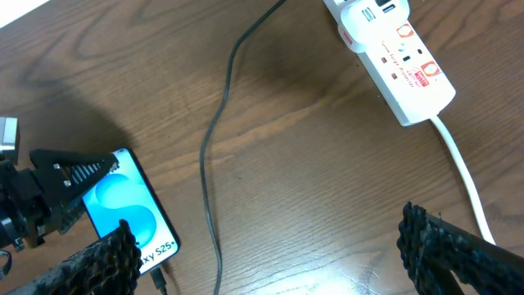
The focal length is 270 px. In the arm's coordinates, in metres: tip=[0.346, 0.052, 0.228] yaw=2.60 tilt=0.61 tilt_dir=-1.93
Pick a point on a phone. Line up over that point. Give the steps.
Phone: at (120, 199)
Where the gripper would land: (285, 207)
Offset right in the image ≈ -0.212 m
Offset up in the image ≈ 0.009 m
Image right, in the arm's axes = (cos(yaw), sin(yaw)) = (cos(2.60), sin(2.60)) = (-0.857, 0.516)
Image up, in the arm's axes = (-sin(yaw), cos(yaw)) = (-0.516, -0.857)
Move = offset right * image right + offset up * image up = -0.212 * (-0.857, 0.516) + 0.009 * (-0.516, -0.857) = (0.177, -0.117) m
Target = tip + move = (0.346, 0.052) + (0.177, -0.117) = (0.523, -0.065) m
Length of the move = sqrt(0.177^2 + (-0.117)^2) = 0.212 m
Already lined up (within 0.02 m)? 0.212 >= 0.02, so no
